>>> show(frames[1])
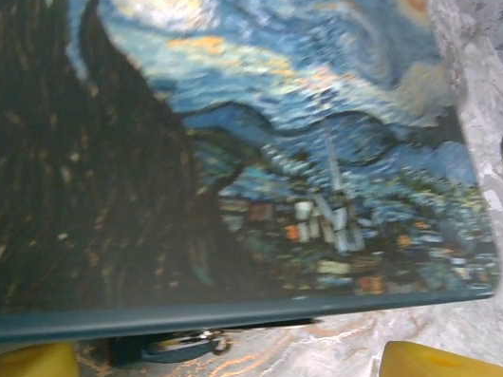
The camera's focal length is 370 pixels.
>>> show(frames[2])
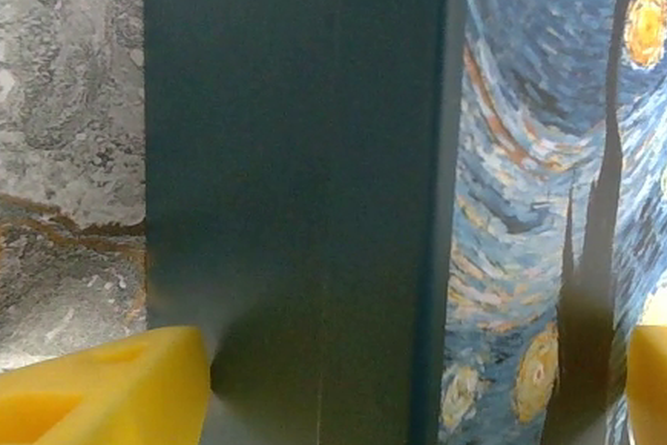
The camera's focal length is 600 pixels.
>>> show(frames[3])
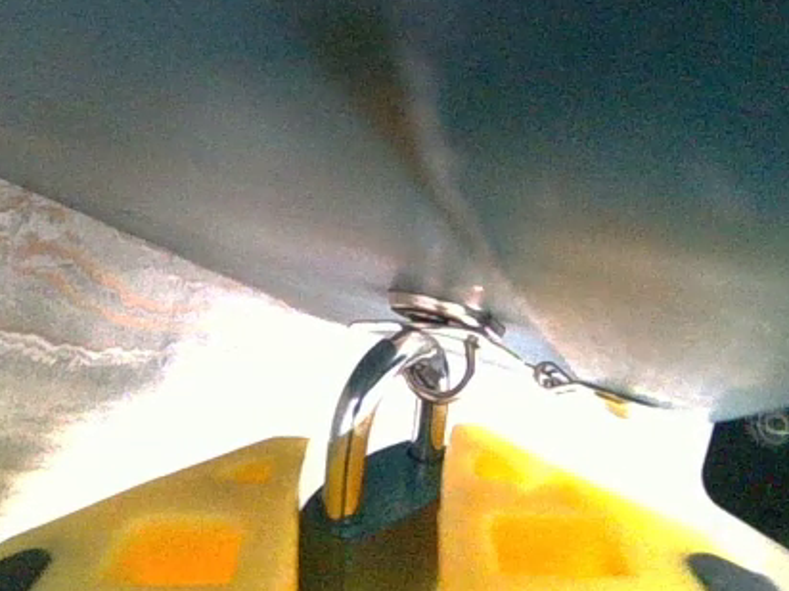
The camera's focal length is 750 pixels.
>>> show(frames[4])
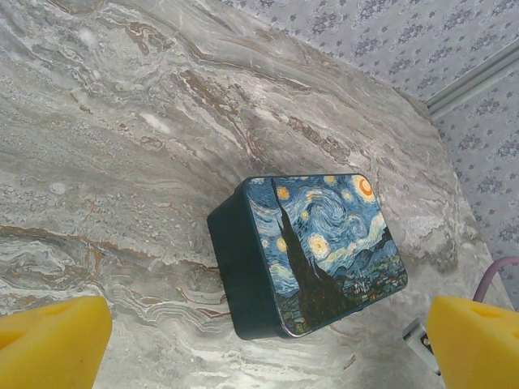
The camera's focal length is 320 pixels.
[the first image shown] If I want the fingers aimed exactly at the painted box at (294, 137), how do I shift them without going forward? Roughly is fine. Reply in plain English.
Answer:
About 13 millimeters to the right and 55 millimeters up.
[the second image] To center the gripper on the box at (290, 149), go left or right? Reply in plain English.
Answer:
Confirmed: left.
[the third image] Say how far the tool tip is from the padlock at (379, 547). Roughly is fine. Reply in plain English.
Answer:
The fingertips are 20 millimeters from the padlock at (379, 547).
